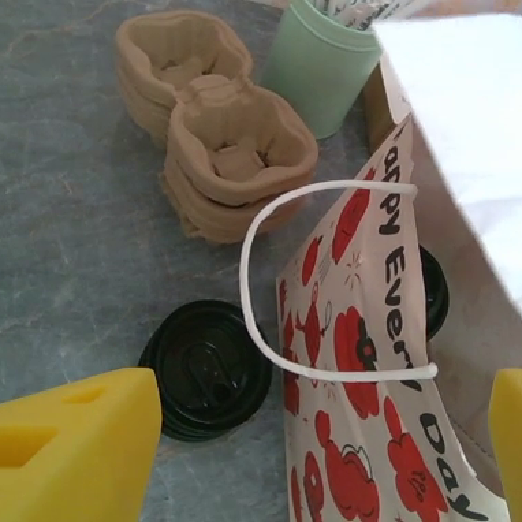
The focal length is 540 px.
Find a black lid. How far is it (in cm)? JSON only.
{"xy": [212, 372], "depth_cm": 38.5}
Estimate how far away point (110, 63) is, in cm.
55.1
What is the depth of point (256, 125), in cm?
46.3
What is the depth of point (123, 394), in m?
0.079
